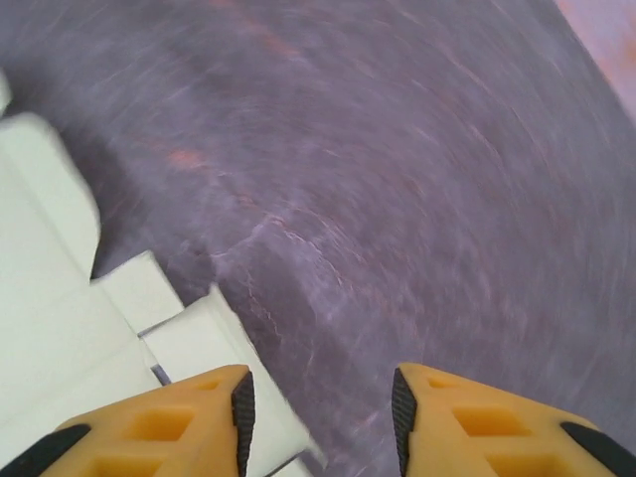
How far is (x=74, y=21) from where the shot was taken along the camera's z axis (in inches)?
9.05

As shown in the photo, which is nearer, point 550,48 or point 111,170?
point 111,170

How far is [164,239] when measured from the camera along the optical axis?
0.738ft

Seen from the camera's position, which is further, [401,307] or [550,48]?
[550,48]

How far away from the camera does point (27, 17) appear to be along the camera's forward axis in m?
0.224

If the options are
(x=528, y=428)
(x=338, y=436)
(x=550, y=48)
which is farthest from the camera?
(x=550, y=48)

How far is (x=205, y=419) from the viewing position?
0.215 ft

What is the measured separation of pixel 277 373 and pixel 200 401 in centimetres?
16.7

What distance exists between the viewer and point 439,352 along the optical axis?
260 millimetres

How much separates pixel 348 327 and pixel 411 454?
16.8 centimetres

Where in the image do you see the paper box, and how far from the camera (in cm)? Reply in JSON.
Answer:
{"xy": [60, 338], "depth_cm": 20.4}

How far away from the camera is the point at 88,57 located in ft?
0.751

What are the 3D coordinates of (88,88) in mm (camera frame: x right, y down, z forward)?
(-137, -86, 226)

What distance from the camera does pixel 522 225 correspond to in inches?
11.54

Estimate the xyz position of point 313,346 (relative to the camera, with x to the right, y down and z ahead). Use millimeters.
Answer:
(-5, 68, 238)

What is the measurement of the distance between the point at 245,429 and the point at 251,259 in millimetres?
152

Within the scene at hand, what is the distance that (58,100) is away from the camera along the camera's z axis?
0.221 meters

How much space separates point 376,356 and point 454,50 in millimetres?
239
